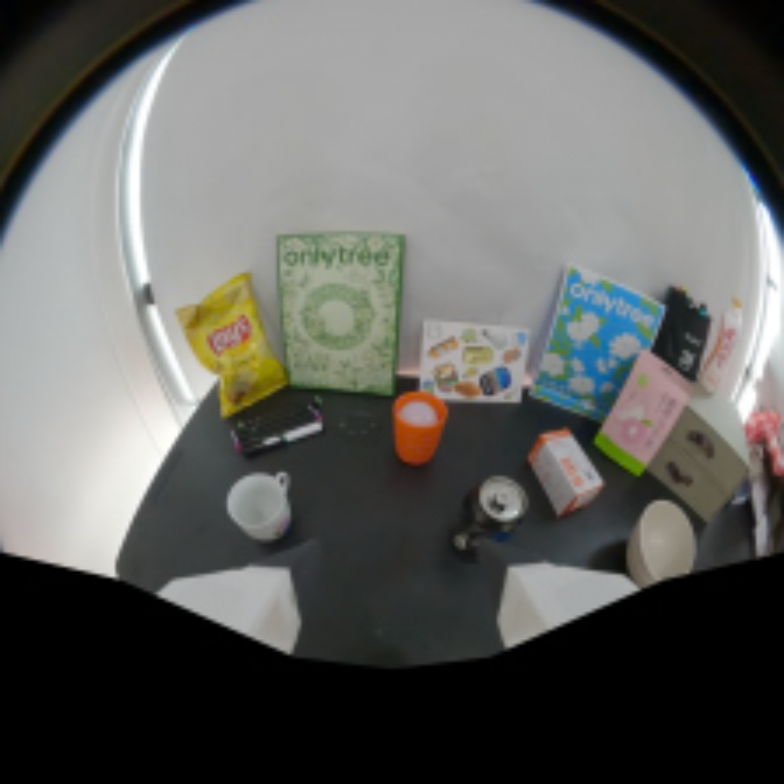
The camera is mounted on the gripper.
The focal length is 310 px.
Query: Confirm or deny: the orange cup is wider than 0.03 metres. Write 1 for yes and 0 for no.
Result: 1
Query: Measure longest side of the orange cup. Round it.
Result: Approximately 0.10 metres.
Query: Compute the depth of the can at (495, 509) in camera coordinates. Round it.
Result: The camera is 0.28 metres from the can at (495, 509).
Query: What's the distance between the small white mug at (257, 505) and the orange cup at (414, 446)? Round it.
Result: I'd say 0.23 metres.
Query: need distance the pink pack at (645, 386) to the can at (495, 509)
Round it.
Result: Roughly 0.38 metres.
Query: Hey, which is nearer the camera, the small white mug at (257, 505) or the orange cup?
Result: It's the small white mug.
